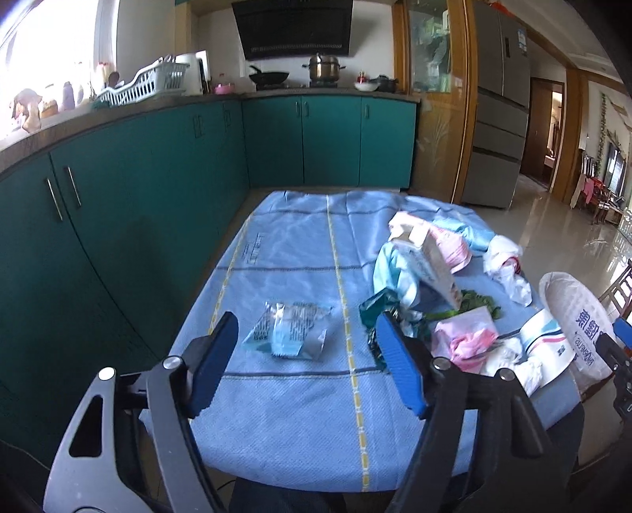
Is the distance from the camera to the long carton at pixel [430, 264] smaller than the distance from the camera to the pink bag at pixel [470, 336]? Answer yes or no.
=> No
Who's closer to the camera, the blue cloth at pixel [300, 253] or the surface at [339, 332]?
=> surface at [339, 332]
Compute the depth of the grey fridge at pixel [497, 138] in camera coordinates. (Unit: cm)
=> 128.5
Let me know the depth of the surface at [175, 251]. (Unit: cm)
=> 80.2
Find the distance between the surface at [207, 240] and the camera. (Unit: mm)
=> 1087
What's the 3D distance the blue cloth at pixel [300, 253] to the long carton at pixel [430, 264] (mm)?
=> 214
